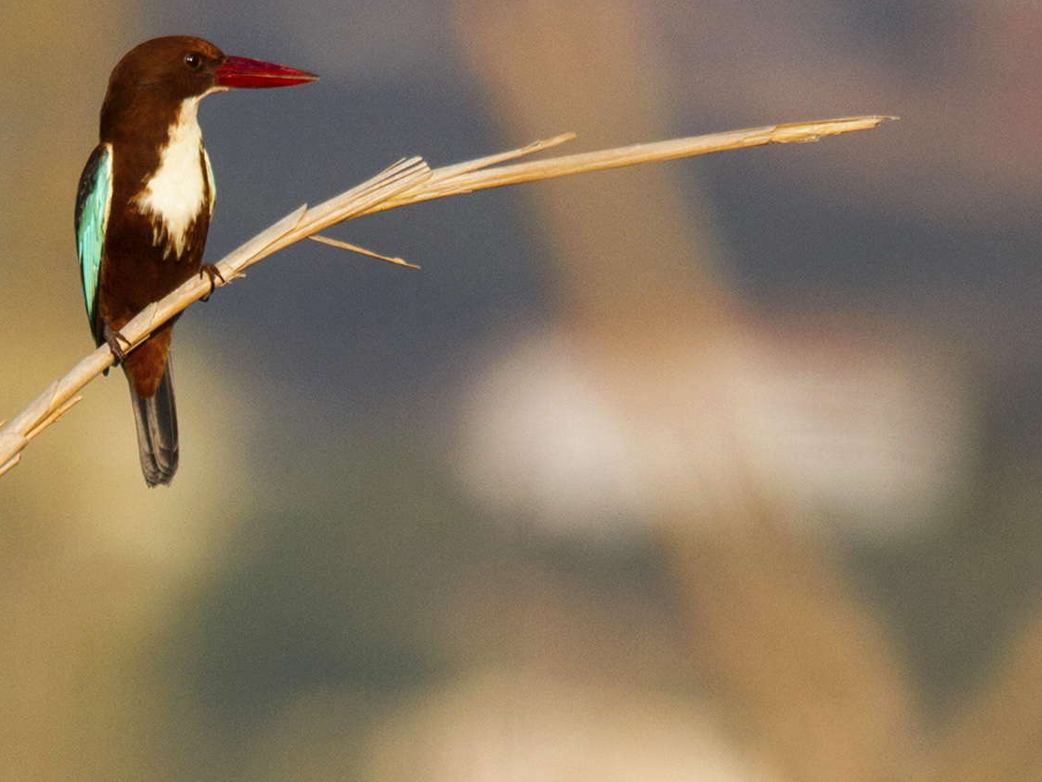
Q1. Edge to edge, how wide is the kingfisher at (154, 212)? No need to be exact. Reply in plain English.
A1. A grasp on the kingfisher at (154, 212) requires a jaw opening of about 7 cm.

